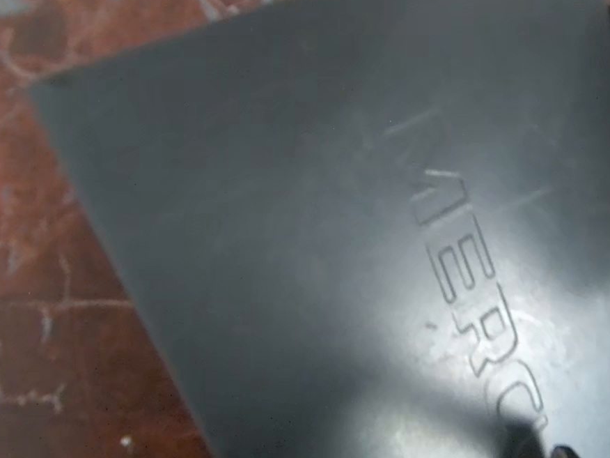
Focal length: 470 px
So how far is the surface at 480,306 from the black switch near 353,224, in inches? Round it.
Answer:
1
Depth of the black switch near 353,224 from the viewer, in inches? Round it.
Answer:
3
Okay, the surface at 102,439 versus the surface at 338,123: which one's closer to the camera?
Answer:
surface at 338,123
The surface at 452,351 — depth, in inches? Round it.
Answer:
3
Work out how far the surface at 189,5 is from the camera's viewpoint. I need it in inches. Round it.
Answer:
4
How far from the camera would you say the surface at 445,136 is, in inches? Round it.
Answer:
3
how far is it the surface at 445,136 to the surface at 102,439
I need it in inches. Round it.
Answer:
3
